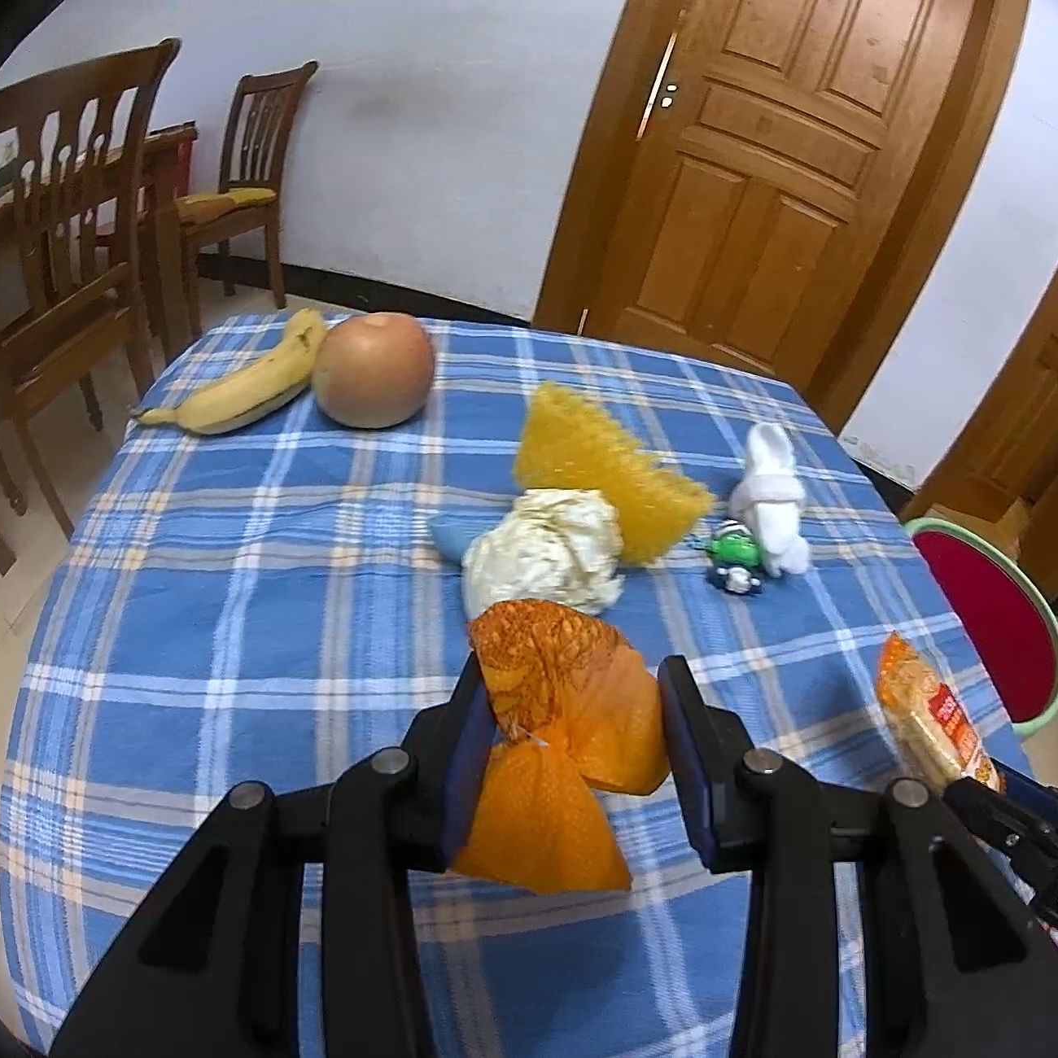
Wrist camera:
| the small green toy seen at (732, 548) measured width | 2.8 centimetres. |
